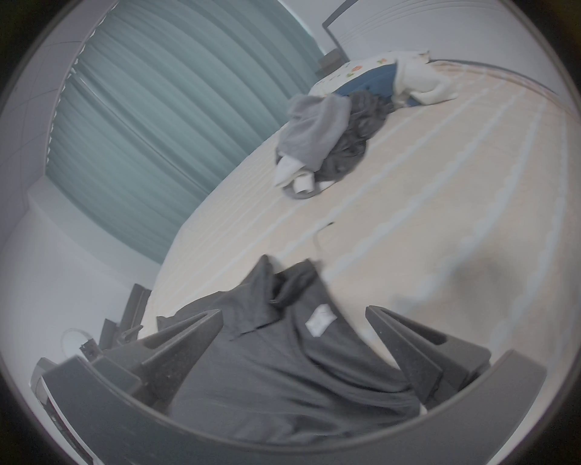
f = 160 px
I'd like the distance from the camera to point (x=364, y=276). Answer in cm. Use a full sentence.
The range from the camera to point (x=364, y=276) is 15.4 centimetres.
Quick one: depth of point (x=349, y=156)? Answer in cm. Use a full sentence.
The distance between the lens and point (x=349, y=156) is 24.8 centimetres.
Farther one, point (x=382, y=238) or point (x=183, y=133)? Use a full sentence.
Of the two, point (x=382, y=238) and point (x=183, y=133), the farther is point (x=183, y=133).
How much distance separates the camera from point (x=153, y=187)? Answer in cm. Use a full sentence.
The distance between the lens and point (x=153, y=187) is 133.4 centimetres.
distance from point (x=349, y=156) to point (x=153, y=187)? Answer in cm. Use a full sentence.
A string stretched from point (x=349, y=156) to point (x=153, y=187) would measure 195.5 centimetres.
